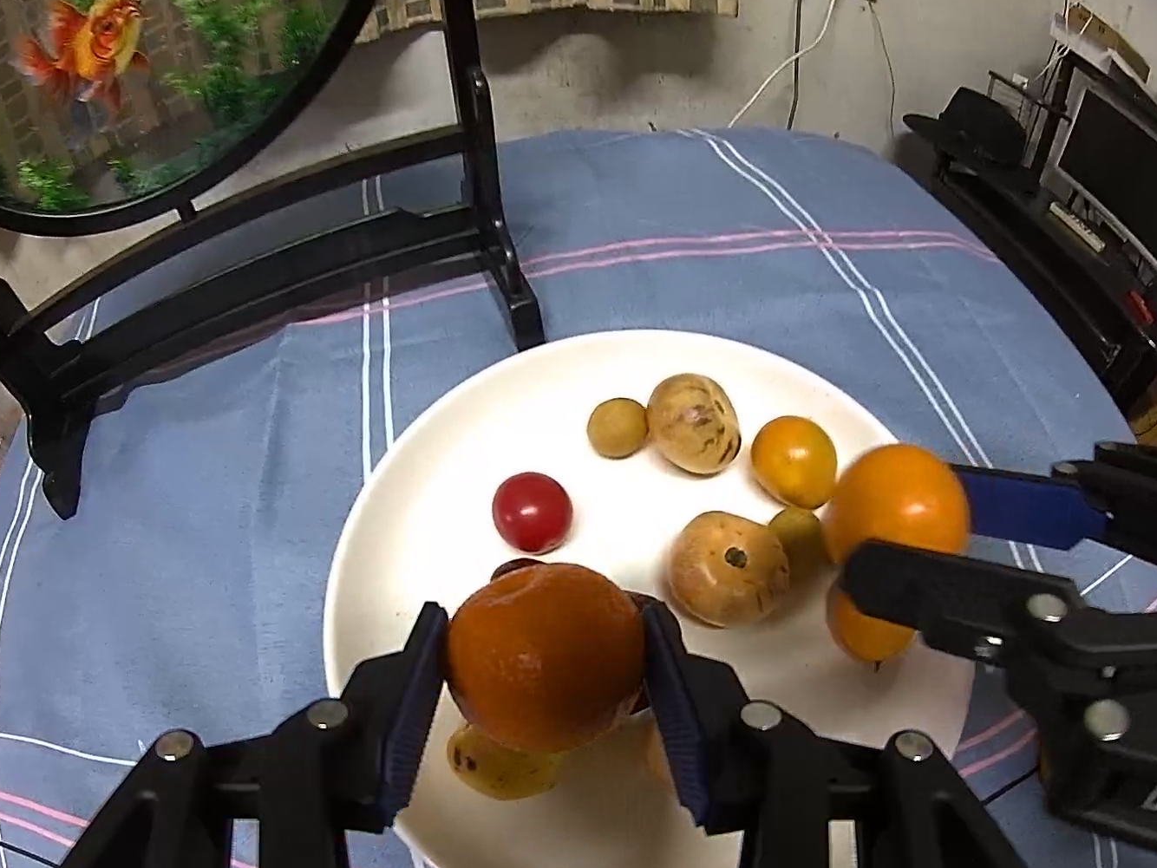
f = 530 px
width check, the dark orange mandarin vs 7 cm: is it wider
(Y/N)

N

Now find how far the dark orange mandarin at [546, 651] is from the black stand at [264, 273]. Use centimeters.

29.6 cm

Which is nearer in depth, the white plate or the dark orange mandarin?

The dark orange mandarin

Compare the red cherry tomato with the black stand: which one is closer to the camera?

The red cherry tomato

